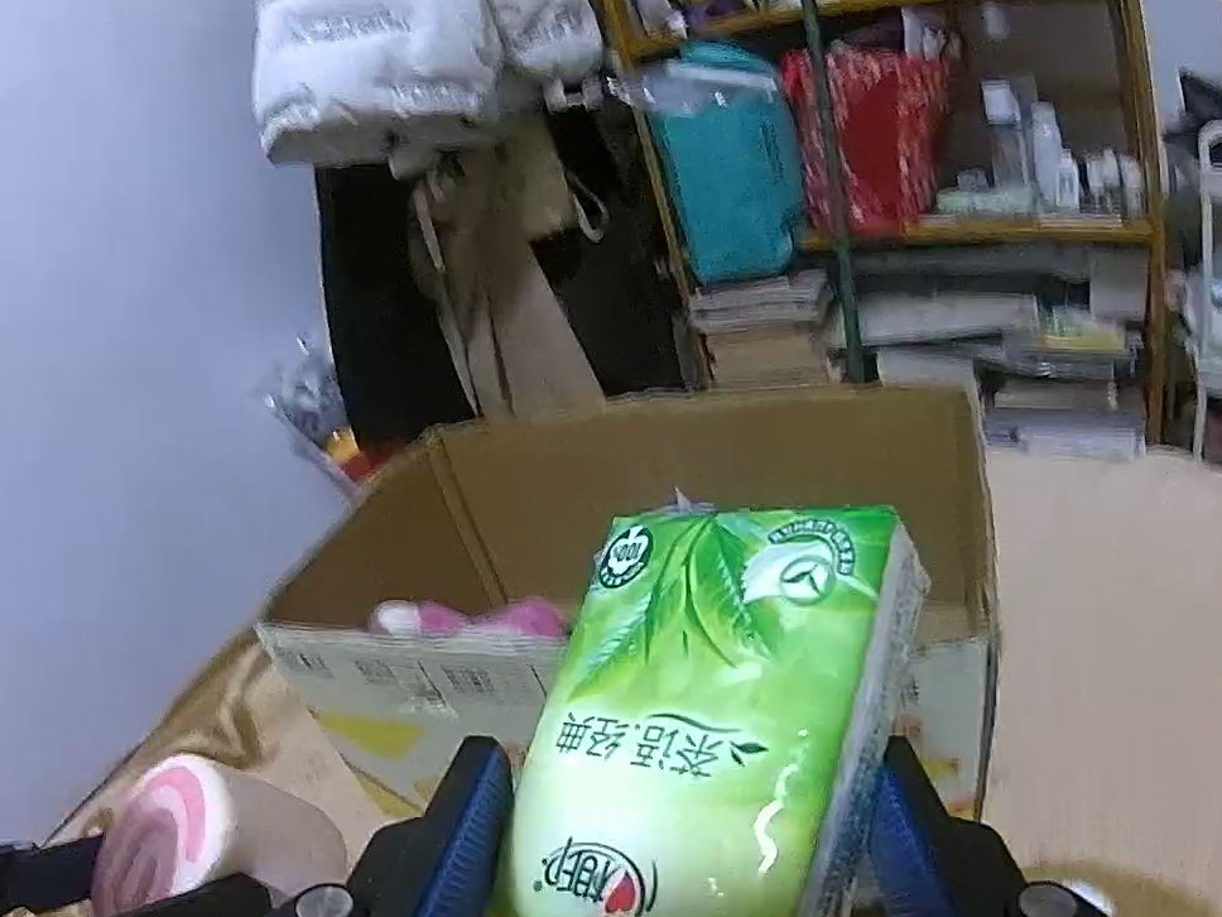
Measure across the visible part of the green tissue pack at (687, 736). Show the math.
Physical size ≈ 4.9 cm
Opposite edges: (547, 703), (874, 781)
Apparent size = √((874 − 547)² + (781 − 703)²) = 336 px
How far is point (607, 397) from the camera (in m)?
1.226
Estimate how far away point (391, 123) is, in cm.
75.8
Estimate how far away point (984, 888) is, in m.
0.077
